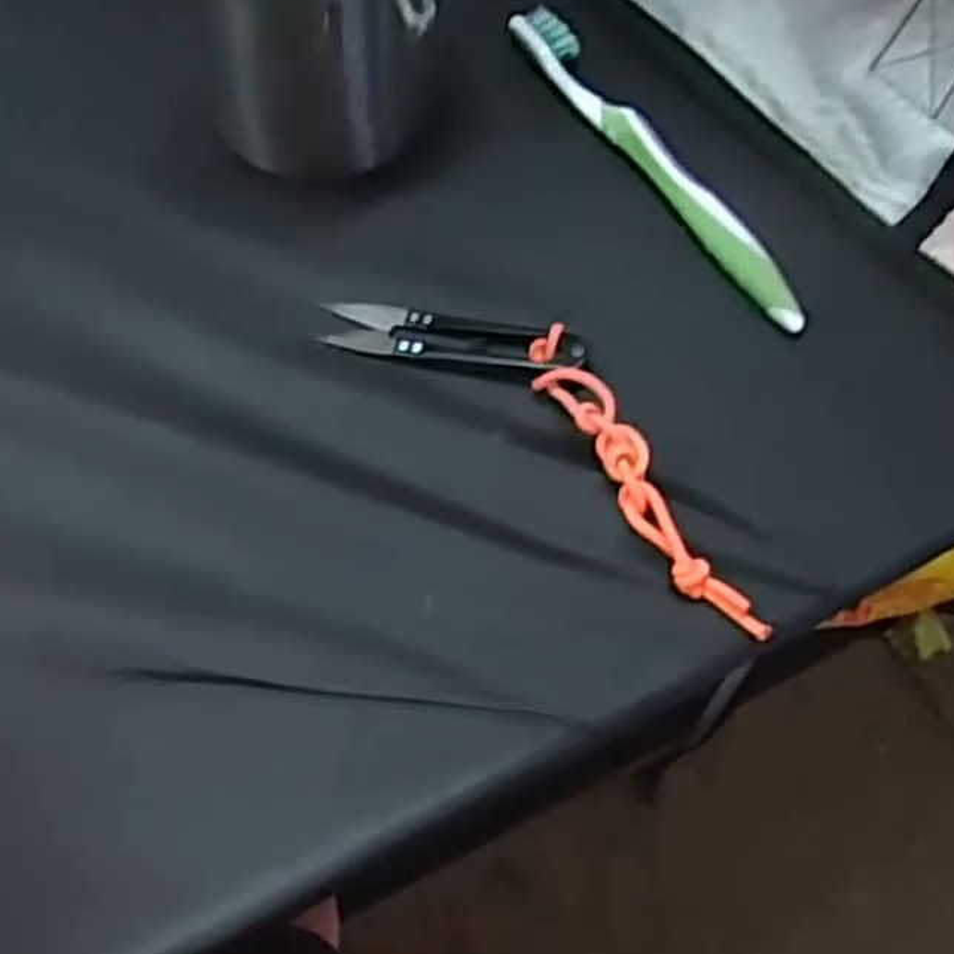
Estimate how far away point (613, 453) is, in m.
0.369
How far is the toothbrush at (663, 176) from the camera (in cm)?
42.8
